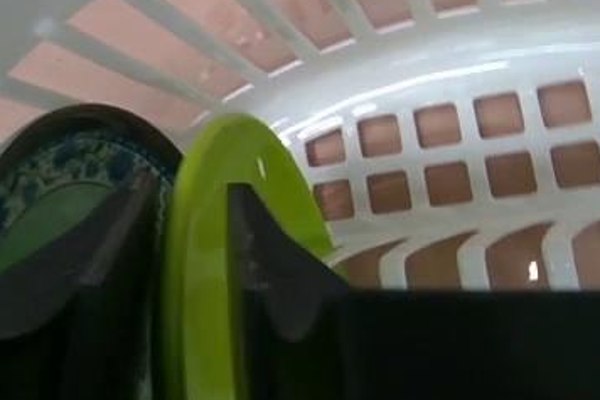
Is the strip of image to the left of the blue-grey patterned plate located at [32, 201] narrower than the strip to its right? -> yes
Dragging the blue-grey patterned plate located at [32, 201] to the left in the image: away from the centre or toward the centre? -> away from the centre
